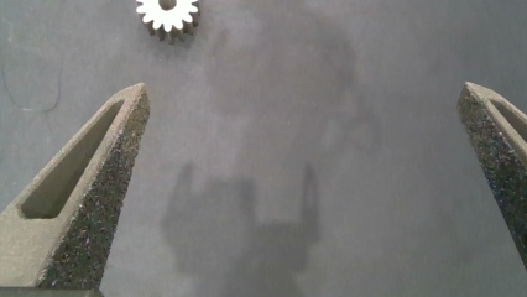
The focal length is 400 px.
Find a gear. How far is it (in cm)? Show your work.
Location: (168, 9)
Endpoints: (139, 6), (198, 6)
Size in pixels = 198 - 139 = 59 px
True size ≈ 4.8 cm
Distance = focal length * true size / size in pixels = 400 * 4.8 / 59 = 32.5 cm
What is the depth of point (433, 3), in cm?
39.2
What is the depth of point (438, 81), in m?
0.382
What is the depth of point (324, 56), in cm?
37.1
